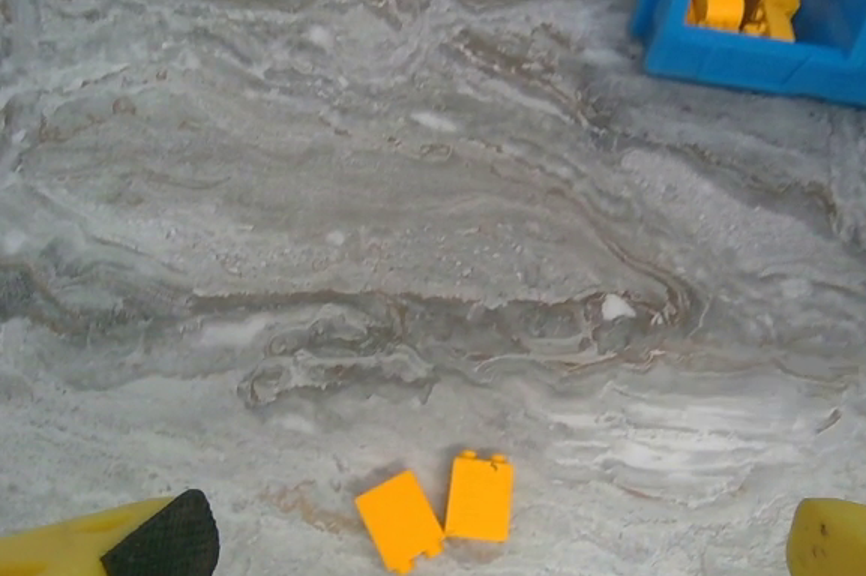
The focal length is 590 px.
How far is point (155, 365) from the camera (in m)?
0.315
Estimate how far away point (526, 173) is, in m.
0.405
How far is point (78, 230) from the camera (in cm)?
33.9
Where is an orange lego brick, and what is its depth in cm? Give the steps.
Location: (395, 510)
Edges: (383, 485), (417, 555)
Apparent size = √((417 - 383)² + (555 - 485)²) = 78 px
Physical size ≈ 3.7 cm
Distance = focal length × physical size / apparent size = 590 × 3.7 / 78 = 28.0 cm
